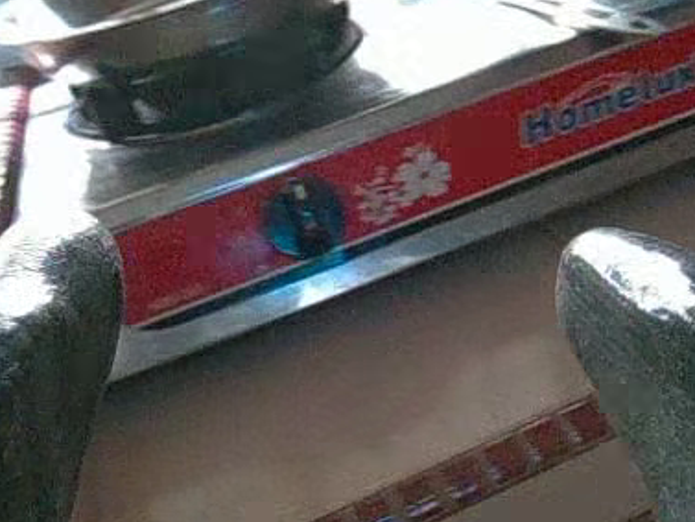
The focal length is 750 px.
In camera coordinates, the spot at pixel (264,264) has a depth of 366 millimetres.
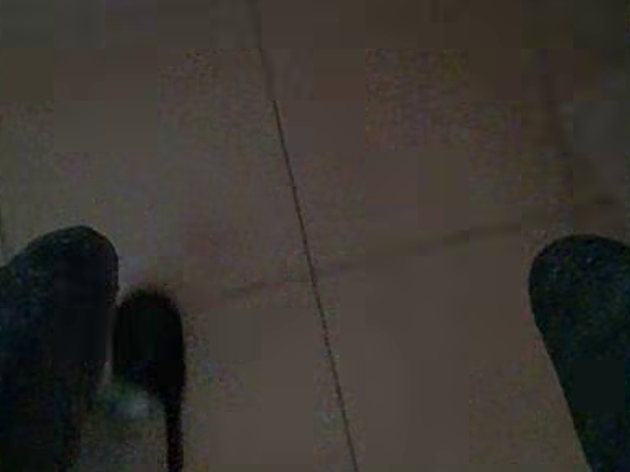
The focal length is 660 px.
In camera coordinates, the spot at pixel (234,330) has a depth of 669 millimetres.
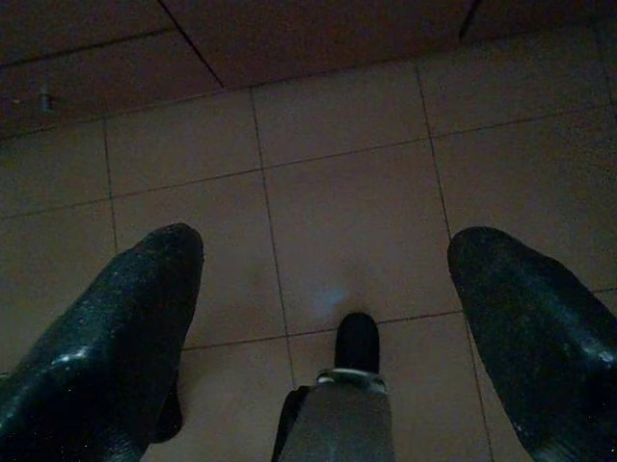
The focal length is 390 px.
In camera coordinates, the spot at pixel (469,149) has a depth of 648 millimetres.
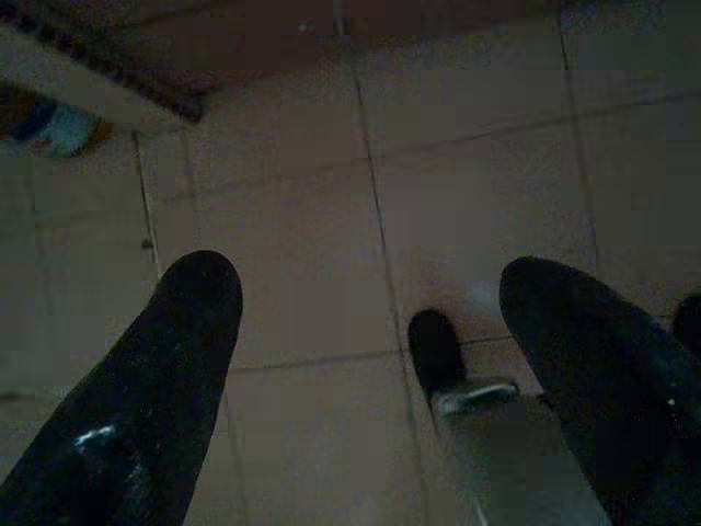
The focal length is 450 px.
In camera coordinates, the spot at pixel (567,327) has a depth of 77 millimetres.
